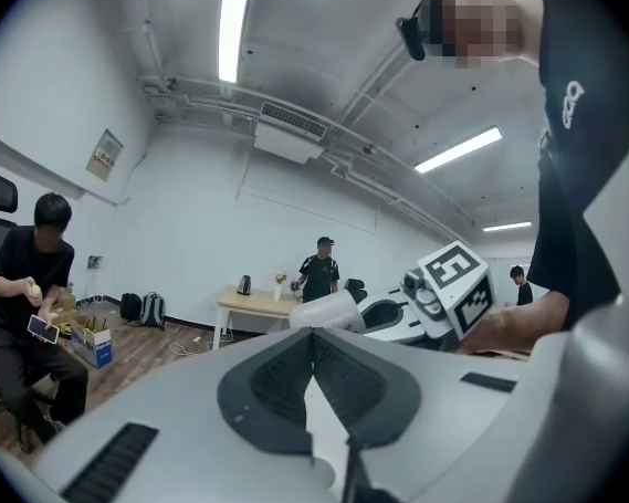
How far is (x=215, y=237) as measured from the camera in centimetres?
218.1

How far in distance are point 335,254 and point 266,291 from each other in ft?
4.26

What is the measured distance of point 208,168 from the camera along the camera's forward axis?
214.5cm

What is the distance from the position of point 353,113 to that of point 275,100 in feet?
3.94

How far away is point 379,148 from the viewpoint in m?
1.98

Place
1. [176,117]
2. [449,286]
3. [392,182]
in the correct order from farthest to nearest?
[392,182] > [176,117] > [449,286]

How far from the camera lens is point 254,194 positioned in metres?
2.42

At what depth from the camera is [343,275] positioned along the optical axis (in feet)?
9.65

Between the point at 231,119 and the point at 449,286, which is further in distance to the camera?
the point at 231,119

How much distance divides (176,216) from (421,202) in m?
4.90

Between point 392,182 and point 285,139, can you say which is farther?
point 392,182

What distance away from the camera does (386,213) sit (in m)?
3.41

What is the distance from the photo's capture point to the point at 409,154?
2.71 m

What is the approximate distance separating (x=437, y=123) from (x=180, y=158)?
404.4 cm

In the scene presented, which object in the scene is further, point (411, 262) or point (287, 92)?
point (411, 262)

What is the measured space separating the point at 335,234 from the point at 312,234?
17.24 inches

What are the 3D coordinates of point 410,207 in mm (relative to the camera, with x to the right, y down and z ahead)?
(1957, -888, 3088)

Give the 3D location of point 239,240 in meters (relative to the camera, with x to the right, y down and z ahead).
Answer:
(-1.104, -0.160, 2.318)

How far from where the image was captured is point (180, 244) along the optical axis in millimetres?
1979

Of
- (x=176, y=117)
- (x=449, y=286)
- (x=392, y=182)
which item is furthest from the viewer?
(x=392, y=182)

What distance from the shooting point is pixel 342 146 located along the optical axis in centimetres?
244.4

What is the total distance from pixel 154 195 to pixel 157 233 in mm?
606

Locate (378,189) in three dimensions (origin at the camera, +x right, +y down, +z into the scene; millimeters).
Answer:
(1139, -1089, 2759)
